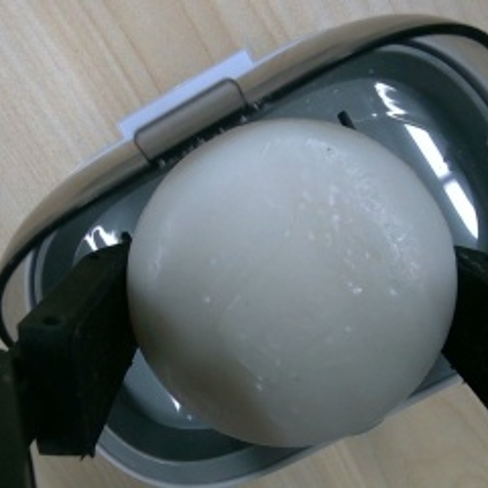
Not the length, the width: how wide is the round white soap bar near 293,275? 6cm.
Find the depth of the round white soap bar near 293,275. 7cm.
